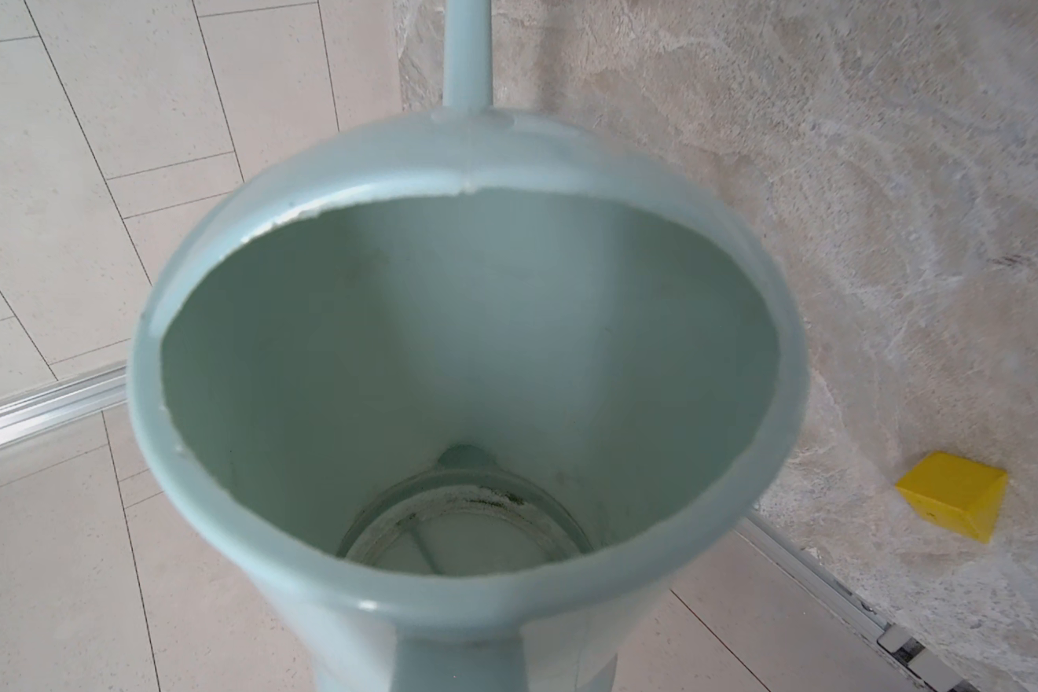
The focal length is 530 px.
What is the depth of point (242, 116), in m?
0.549
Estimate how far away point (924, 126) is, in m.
0.229
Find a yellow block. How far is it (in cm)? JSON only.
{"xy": [954, 494], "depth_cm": 24.9}
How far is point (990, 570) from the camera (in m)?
0.268
